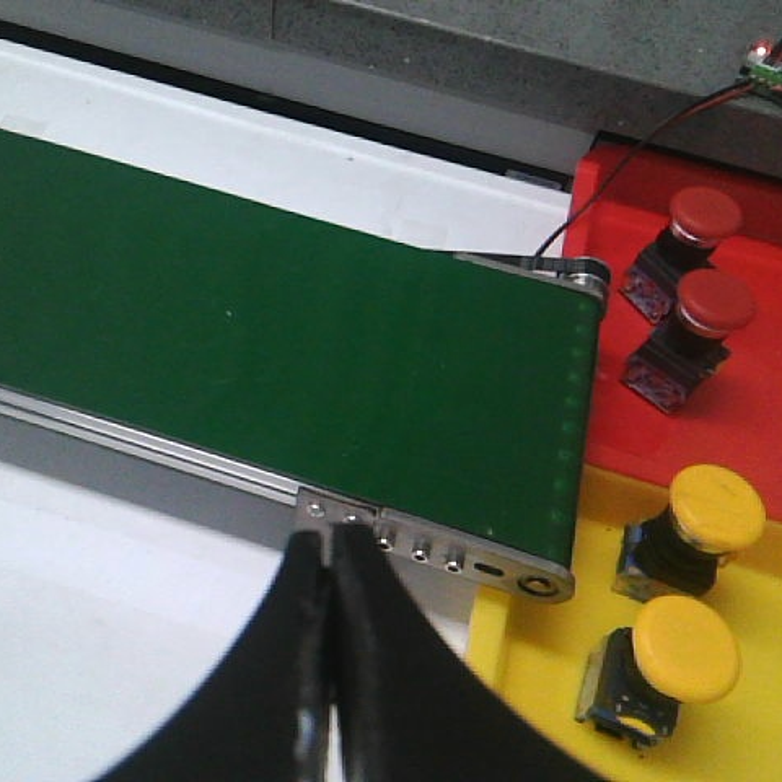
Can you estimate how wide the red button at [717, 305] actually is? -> I'd estimate 1.4 inches.
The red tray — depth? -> Its depth is about 17.5 inches.
